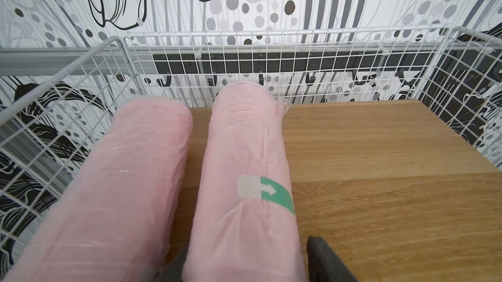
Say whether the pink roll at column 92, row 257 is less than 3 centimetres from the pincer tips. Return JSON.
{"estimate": false}
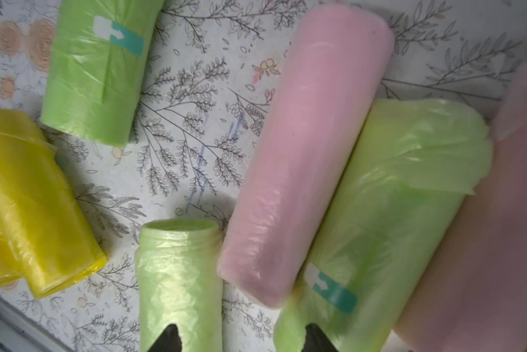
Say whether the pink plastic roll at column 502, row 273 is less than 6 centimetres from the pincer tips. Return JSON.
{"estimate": false}
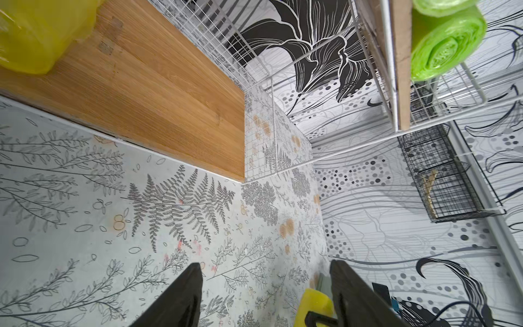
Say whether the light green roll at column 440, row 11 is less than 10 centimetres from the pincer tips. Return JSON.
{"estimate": false}
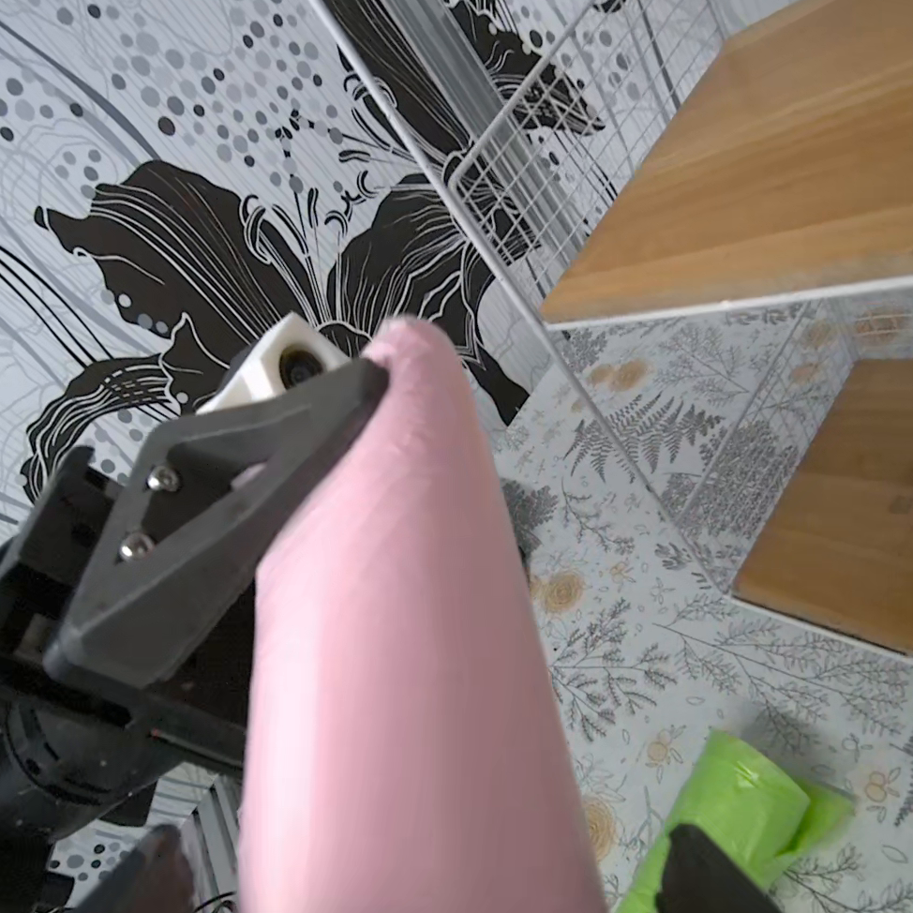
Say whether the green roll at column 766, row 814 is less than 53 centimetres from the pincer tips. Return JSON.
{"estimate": true}
